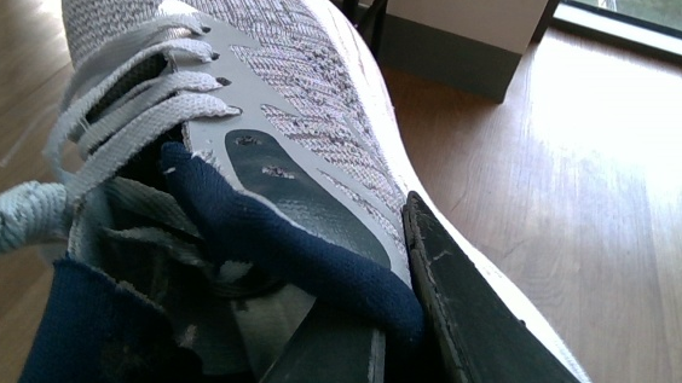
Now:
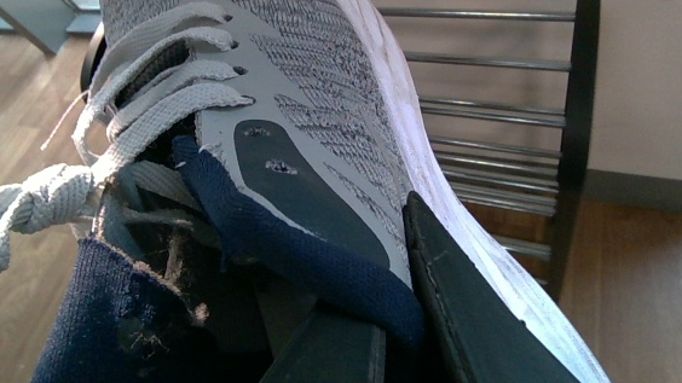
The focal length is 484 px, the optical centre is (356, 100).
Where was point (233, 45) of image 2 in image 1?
moved
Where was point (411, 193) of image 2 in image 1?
on the gripper
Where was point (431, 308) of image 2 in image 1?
on the gripper
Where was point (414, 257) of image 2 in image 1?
on the gripper
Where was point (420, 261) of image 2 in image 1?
on the gripper
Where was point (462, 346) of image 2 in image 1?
on the gripper
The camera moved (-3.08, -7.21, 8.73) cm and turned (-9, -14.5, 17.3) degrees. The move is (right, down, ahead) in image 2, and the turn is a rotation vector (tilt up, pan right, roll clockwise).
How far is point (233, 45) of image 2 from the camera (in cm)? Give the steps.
Match in image 1: it moved, so can't triangulate
Depth ≈ 12.9 cm
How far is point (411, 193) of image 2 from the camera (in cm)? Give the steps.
Match in image 1: it moves with the camera, so can't triangulate
Depth ≈ 9.0 cm
